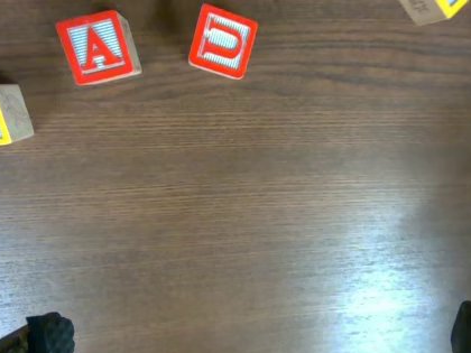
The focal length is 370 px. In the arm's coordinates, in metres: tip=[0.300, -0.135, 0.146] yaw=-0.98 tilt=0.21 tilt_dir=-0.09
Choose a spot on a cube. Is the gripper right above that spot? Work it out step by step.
Cube: at (224, 35)
Spot straight below the gripper: (219, 186)
Gap right in the image ~ 0.003 m
Gap up in the image ~ 0.088 m
Image right, in the arm's axes = (cos(yaw), sin(yaw)) = (cos(-0.98), sin(-0.98)) = (0.557, -0.830)
Image up, in the arm's axes = (-sin(yaw), cos(yaw)) = (0.830, 0.557)
Move = gap right * image right + gap up * image up = 0.003 * (0.557, -0.830) + 0.088 * (0.830, 0.557) = (0.075, 0.047) m
Target = tip + move = (0.300, -0.135) + (0.075, 0.047) = (0.375, -0.088) m
Length of the move = sqrt(0.075**2 + 0.047**2) = 0.089 m
Lined up (within 0.02 m)? 0.089 >= 0.02, so no
